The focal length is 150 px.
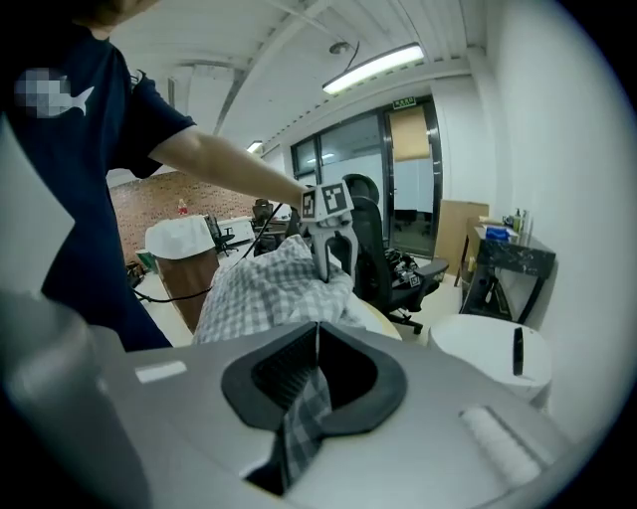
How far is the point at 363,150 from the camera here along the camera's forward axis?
8.154ft

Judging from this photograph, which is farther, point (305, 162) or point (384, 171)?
point (305, 162)

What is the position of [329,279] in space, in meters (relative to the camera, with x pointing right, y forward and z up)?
(0.021, 0.306, -0.062)

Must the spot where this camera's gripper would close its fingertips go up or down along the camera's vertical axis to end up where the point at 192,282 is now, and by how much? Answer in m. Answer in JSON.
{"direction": "down", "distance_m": 0.174}

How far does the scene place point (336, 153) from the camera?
2917 mm

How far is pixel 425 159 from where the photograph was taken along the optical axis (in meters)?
1.823

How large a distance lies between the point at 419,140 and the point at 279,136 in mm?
3369

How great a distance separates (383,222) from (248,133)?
3708 millimetres

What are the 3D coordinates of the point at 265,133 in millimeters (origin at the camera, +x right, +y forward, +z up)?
(-1375, 3131, 2947)

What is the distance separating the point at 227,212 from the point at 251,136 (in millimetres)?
2272

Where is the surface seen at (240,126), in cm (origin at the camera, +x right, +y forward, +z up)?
(-168.6, 244.7, 262.6)

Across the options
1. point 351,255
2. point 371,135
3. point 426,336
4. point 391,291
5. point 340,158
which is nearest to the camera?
point 351,255

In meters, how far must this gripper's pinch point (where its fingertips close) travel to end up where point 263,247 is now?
1.753

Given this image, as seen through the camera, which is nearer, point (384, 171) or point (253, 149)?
point (384, 171)

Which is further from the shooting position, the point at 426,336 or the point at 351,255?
the point at 426,336

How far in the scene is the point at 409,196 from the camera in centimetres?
221.1

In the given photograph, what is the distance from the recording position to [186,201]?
323.6cm

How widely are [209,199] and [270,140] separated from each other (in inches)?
96.22

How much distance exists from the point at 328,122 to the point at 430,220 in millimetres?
2749

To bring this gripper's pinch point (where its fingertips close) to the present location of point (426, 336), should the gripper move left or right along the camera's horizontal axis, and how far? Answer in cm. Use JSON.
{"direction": "right", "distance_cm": 87.9}

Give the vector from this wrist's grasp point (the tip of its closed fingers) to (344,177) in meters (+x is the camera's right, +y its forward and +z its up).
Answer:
(0.138, 0.623, 0.428)

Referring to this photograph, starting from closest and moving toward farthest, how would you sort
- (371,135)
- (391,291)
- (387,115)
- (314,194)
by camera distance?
1. (314,194)
2. (391,291)
3. (387,115)
4. (371,135)

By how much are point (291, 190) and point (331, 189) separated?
88 mm

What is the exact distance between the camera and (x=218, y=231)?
11.252 ft

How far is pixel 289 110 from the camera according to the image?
91.34 inches

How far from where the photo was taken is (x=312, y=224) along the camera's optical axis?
0.288 meters

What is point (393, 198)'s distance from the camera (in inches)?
95.16
